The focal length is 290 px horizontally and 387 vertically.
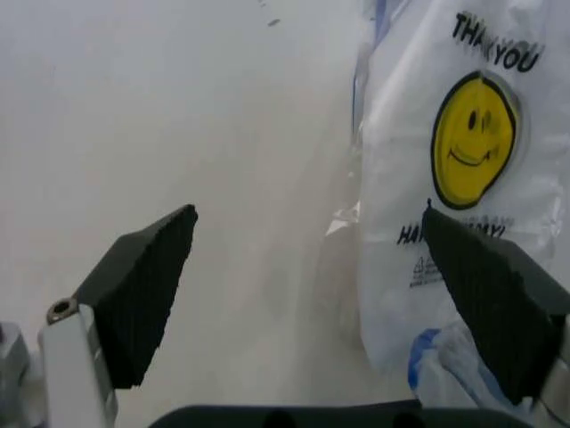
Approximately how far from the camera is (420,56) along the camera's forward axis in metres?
0.275

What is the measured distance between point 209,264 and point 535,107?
16.72 inches

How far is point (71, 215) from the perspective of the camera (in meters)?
0.299

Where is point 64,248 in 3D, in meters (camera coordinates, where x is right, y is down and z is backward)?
(-0.233, 0.027, -0.306)

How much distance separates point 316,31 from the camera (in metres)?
0.308

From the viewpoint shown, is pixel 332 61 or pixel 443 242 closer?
pixel 443 242

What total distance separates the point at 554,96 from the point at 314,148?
12.03 inches

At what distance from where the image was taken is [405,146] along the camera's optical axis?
0.923 ft

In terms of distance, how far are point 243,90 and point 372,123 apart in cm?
13.5

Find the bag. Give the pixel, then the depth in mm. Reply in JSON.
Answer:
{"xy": [463, 178], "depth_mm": 337}

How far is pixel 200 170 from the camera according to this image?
0.317m

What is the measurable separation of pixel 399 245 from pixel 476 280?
0.709 feet

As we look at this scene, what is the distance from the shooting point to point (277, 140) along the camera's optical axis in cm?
32.8

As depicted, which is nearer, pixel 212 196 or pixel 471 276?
pixel 471 276

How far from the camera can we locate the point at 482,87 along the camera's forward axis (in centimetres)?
32.4

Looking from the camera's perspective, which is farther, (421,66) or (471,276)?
(421,66)

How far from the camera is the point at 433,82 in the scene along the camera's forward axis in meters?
0.283

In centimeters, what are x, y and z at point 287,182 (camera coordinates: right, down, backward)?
(0.3, -2.8, -34.2)
